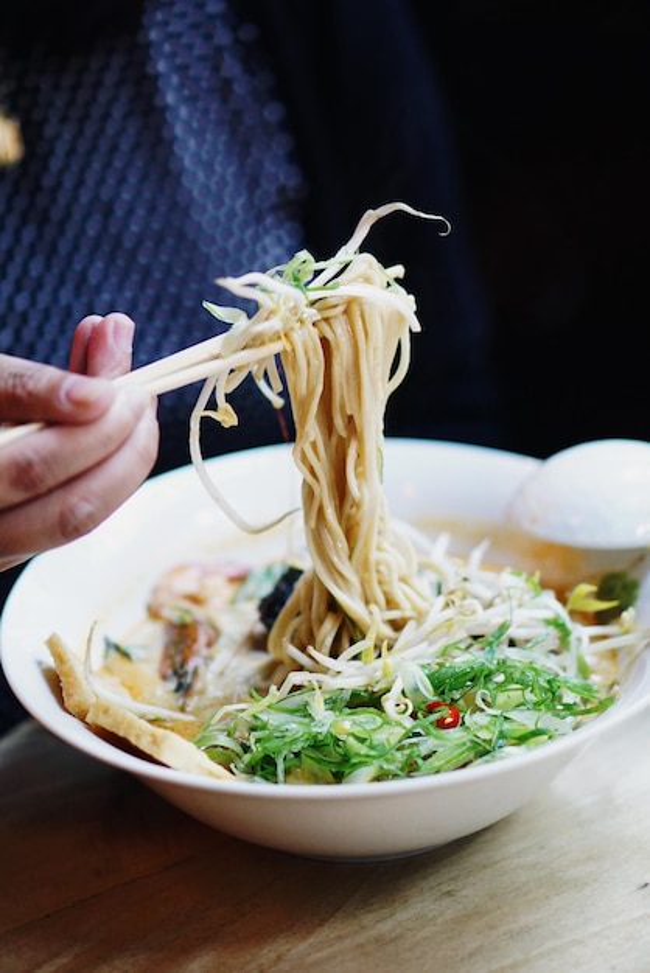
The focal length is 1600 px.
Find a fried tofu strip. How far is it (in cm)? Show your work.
Location: (126, 720)
Endpoints: (47, 645), (230, 779)
Size in pixels = √((230 − 47)² + (779 − 645)²) = 227 px
True size ≈ 6.8 cm
Depth = focal length × true size / size in pixels = 1600 × 6.8 / 227 = 47.9 cm
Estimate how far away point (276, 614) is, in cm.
59.0
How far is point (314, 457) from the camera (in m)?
0.541
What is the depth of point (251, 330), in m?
0.499
